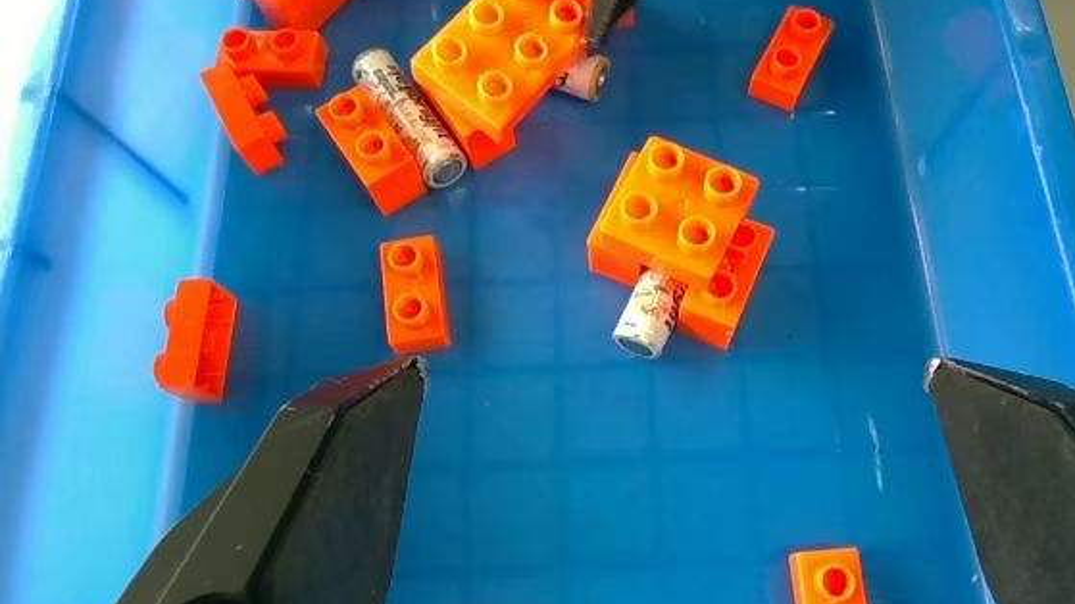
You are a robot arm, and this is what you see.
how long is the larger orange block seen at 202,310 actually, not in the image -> 1.2 in.
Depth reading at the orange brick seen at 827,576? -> About 7.0 in.
